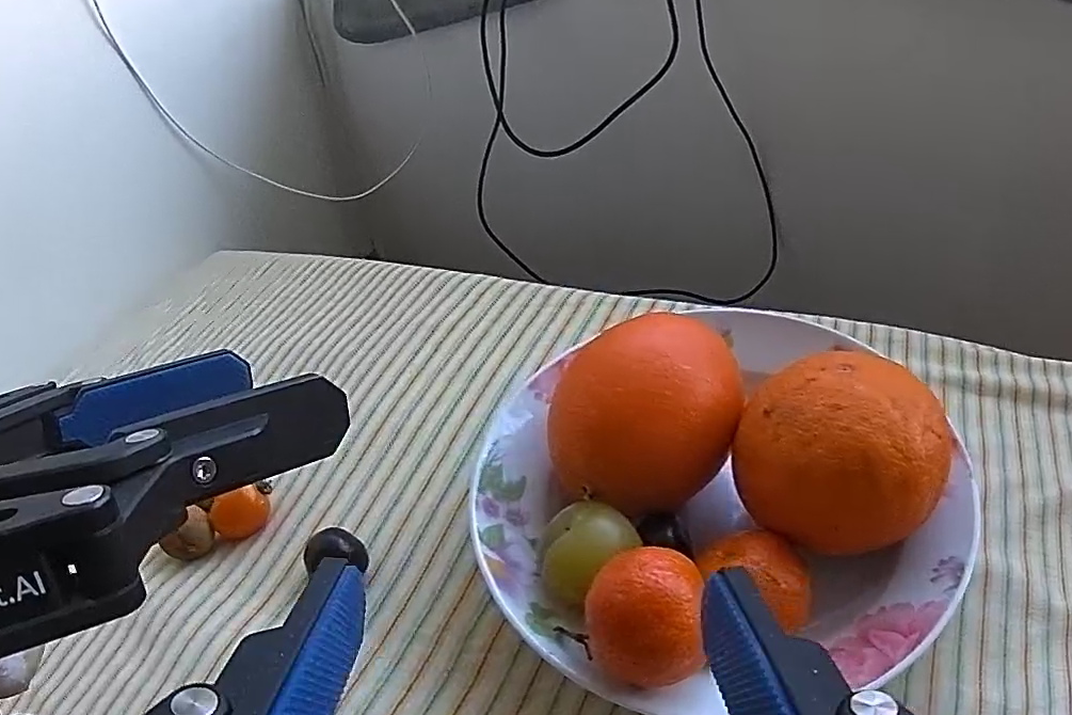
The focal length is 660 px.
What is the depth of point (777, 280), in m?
0.53
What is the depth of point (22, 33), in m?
0.30
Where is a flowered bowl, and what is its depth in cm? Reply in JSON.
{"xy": [895, 623], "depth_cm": 16.6}
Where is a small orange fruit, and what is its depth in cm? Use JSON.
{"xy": [240, 510], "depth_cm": 26.6}
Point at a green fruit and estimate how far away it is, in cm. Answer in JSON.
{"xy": [591, 549], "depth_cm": 18.8}
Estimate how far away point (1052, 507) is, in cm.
20.2
